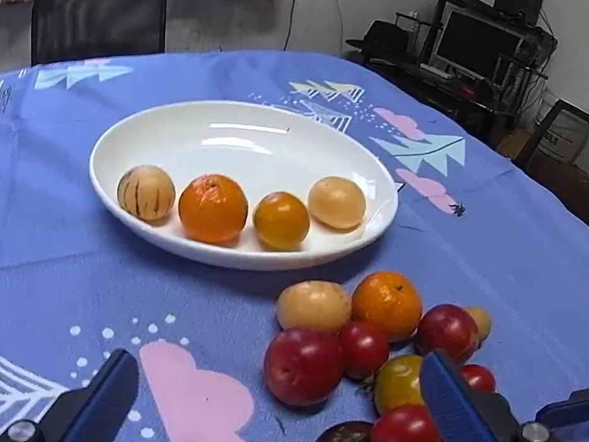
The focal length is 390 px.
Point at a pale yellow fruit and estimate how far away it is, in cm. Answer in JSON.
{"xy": [336, 204], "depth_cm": 28.5}
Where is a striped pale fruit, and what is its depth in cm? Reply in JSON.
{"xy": [146, 194], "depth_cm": 24.3}
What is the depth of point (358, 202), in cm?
29.1
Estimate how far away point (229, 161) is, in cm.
35.8
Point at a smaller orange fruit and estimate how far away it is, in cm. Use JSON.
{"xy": [281, 221], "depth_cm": 24.6}
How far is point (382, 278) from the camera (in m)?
0.23
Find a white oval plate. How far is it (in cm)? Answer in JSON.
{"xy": [243, 133], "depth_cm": 39.6}
